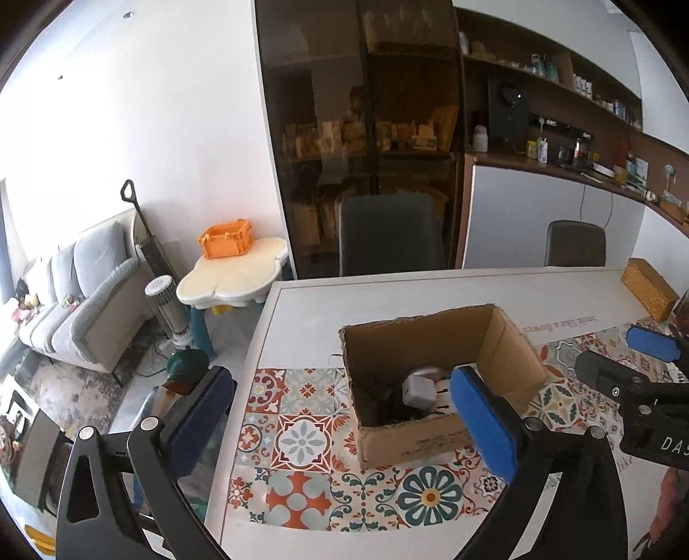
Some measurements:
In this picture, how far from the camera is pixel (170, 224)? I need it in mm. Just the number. 1557
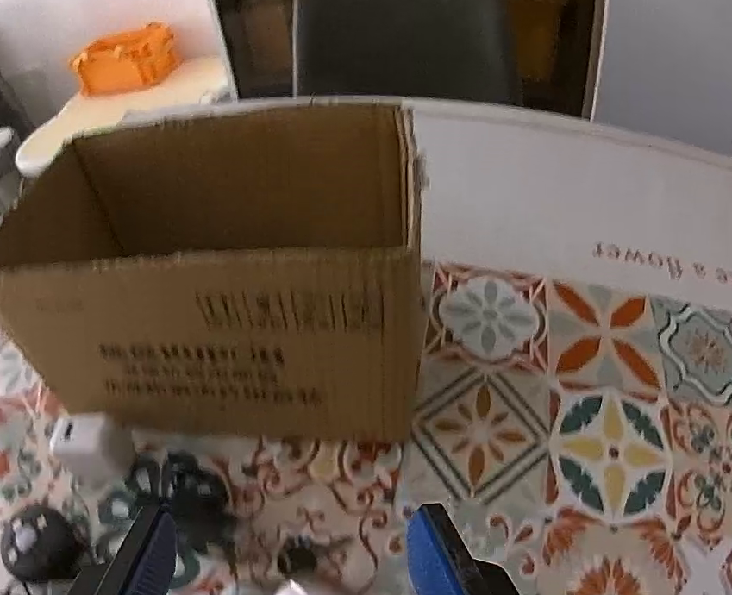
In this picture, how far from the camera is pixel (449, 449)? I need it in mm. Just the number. 318
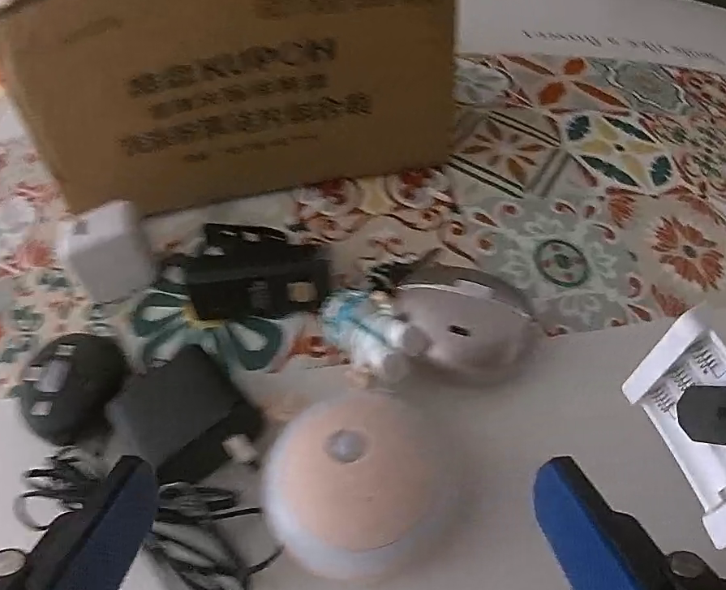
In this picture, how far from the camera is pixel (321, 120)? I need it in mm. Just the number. 250
